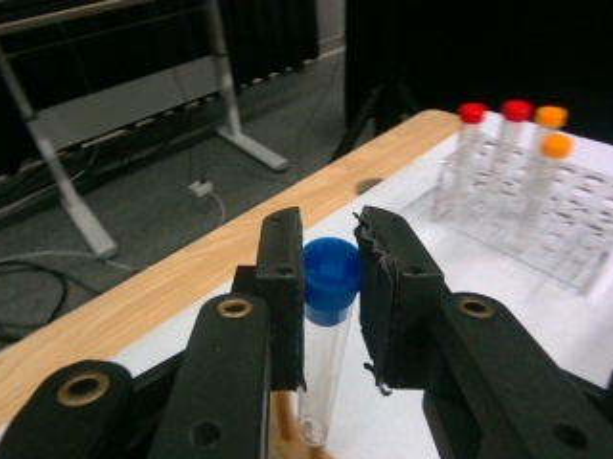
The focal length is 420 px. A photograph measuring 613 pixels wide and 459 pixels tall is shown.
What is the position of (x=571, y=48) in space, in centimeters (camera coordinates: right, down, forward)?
(57.7, -39.4, 92.1)

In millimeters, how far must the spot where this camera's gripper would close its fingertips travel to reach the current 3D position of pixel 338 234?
330

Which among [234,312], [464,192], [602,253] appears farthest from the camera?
[464,192]

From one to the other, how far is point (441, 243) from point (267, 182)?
1277 millimetres

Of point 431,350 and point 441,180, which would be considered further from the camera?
point 441,180

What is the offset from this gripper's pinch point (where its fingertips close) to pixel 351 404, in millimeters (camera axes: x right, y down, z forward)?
(27, 118, 186)

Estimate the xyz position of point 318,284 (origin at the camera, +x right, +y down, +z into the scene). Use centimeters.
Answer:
(0.3, 1.2, 9.1)

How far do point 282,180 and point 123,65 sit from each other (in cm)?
87.9

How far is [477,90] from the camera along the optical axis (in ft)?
3.994

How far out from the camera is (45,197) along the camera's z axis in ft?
5.453

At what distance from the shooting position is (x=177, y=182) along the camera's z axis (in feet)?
5.547

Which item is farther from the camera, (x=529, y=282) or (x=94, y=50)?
(x=94, y=50)

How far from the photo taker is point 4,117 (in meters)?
1.684

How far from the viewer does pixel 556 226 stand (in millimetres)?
354

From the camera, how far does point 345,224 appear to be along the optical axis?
454 mm

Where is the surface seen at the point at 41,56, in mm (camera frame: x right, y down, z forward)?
(-1026, -671, 1560)

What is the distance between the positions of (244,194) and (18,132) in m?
1.058

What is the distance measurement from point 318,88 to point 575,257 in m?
2.168

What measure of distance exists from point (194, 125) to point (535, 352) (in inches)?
86.43

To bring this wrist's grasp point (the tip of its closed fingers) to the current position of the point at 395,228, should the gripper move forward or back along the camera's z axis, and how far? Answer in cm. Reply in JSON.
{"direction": "back", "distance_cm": 2.2}

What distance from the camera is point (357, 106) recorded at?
1.605 metres

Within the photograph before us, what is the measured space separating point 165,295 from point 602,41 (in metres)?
0.974

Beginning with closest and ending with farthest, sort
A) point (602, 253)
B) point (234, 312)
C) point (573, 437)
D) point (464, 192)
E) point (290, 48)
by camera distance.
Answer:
1. point (573, 437)
2. point (234, 312)
3. point (602, 253)
4. point (464, 192)
5. point (290, 48)

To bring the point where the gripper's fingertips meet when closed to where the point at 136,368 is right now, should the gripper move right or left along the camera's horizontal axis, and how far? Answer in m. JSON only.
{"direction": "left", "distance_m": 0.142}

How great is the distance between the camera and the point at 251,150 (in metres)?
1.791

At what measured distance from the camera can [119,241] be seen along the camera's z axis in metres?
1.421

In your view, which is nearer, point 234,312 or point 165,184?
point 234,312
